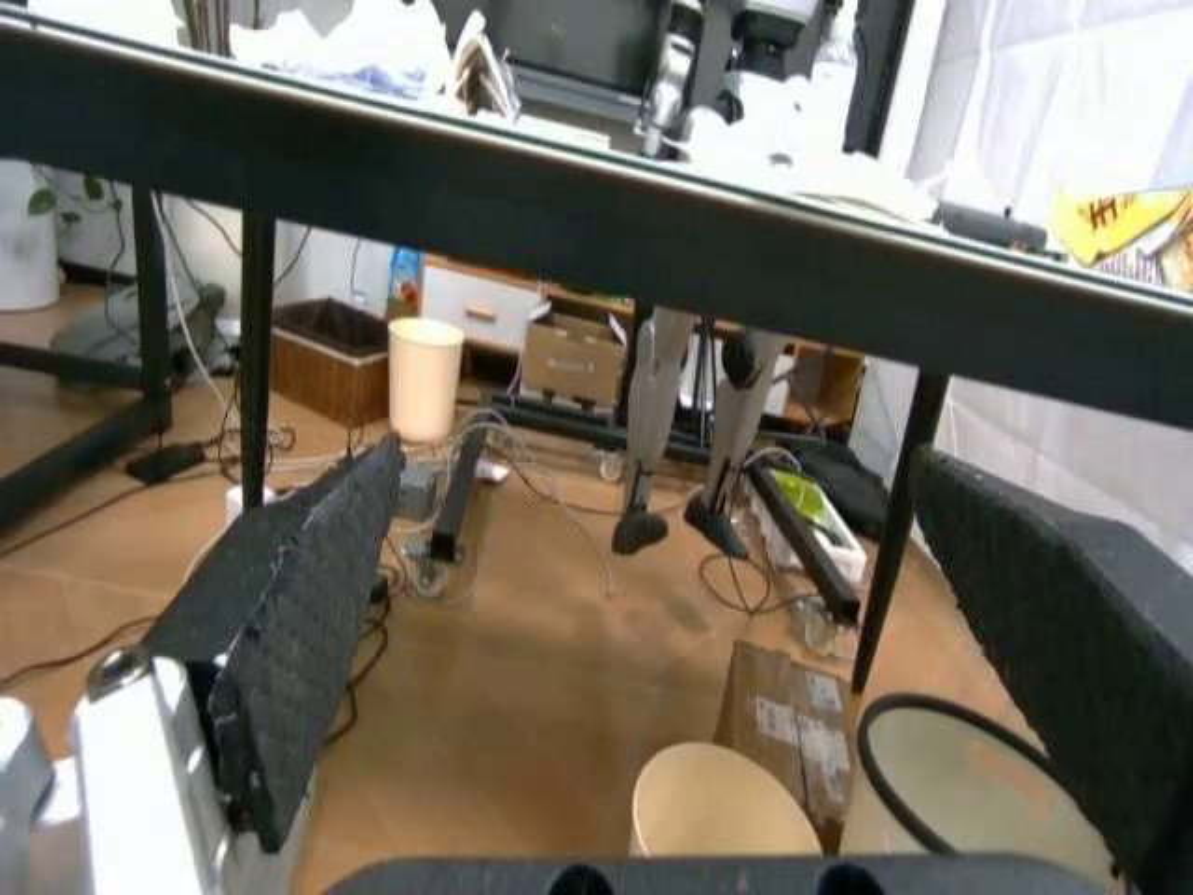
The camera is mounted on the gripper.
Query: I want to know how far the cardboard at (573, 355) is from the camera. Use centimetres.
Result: 216.0 cm
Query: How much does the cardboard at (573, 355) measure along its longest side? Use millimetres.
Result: 338 mm
